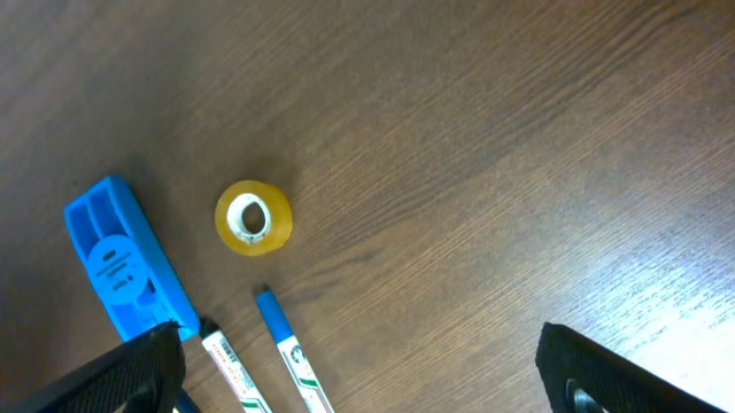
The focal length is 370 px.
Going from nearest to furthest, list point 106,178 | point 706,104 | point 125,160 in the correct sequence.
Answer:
point 706,104, point 106,178, point 125,160

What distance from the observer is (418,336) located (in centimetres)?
27.0

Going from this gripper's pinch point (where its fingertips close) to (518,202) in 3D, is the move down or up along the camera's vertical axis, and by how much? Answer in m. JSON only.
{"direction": "up", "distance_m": 0.037}

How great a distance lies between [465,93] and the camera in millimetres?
271

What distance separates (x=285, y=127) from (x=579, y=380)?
261 millimetres

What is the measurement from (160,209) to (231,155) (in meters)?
0.078

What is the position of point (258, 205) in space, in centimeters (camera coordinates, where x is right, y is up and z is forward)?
(-8.3, -0.1, 29.3)

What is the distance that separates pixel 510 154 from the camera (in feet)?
0.864

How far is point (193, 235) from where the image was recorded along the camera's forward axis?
305 mm

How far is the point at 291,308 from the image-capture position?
287mm

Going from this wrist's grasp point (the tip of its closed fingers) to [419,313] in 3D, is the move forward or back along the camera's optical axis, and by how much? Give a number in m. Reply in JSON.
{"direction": "forward", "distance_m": 0.175}

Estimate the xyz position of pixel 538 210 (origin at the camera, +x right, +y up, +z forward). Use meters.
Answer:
(0.121, -0.004, 0.258)

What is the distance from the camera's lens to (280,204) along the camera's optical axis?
0.278 m

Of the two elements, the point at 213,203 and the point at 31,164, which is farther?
the point at 31,164

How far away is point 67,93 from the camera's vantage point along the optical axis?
0.335m

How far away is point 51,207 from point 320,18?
0.292 m

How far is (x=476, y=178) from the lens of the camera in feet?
0.875

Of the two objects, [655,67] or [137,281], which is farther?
[137,281]

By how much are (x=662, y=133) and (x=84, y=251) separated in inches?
17.05

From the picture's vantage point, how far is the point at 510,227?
26.1 cm

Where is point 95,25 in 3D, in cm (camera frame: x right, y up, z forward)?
(-24.2, 16.2, 33.3)

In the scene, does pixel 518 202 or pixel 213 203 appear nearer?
pixel 518 202

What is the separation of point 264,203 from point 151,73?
0.541 feet

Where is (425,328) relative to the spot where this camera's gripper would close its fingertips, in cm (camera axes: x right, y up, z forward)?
(4.4, -5.4, 17.4)

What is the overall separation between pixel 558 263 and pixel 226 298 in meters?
0.250

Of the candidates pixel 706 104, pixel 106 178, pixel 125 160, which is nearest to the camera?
pixel 706 104

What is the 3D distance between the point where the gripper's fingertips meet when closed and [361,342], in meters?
0.194
